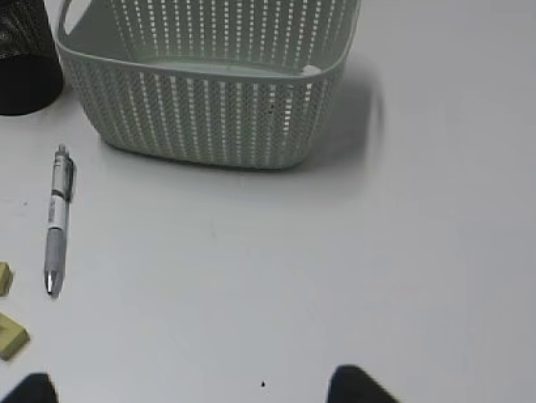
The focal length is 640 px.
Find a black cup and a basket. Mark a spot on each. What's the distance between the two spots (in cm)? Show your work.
Black cup: pixel (4, 41), depth ≈ 48.4 cm
Basket: pixel (225, 83), depth ≈ 40.6 cm
Offset in the image plane ≈ 17.2 cm
Depth offset = 48.4 − 40.6 = 7.8 cm
Straight-line distance = √(offset in the image plane² + depth offset²) = √(17.2² + 7.8²) = 18.9 cm
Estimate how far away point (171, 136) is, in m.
0.459
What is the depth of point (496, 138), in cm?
48.5
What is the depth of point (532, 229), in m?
0.429
